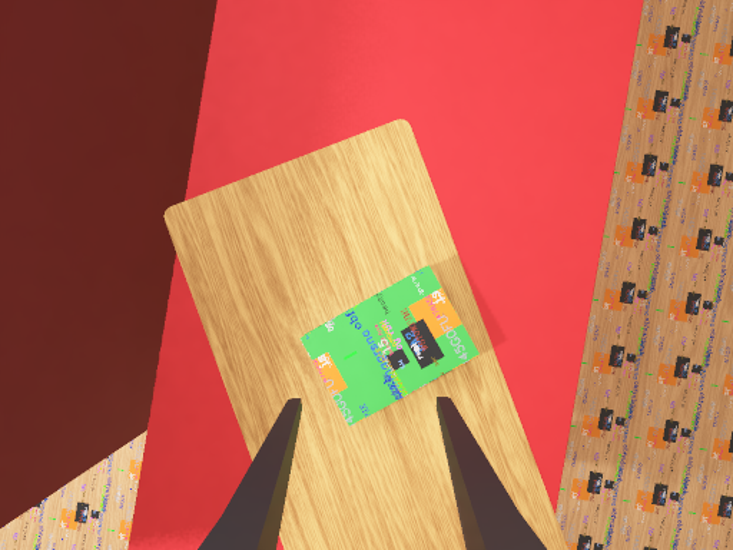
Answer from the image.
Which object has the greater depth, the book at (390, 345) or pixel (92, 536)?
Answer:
pixel (92, 536)
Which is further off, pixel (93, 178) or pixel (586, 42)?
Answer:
pixel (93, 178)
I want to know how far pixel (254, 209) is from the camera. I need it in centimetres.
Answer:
approx. 45.7 cm
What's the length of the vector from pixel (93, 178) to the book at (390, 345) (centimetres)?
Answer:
approx. 55.8 cm
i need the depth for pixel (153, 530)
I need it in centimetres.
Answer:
approx. 46.3 cm
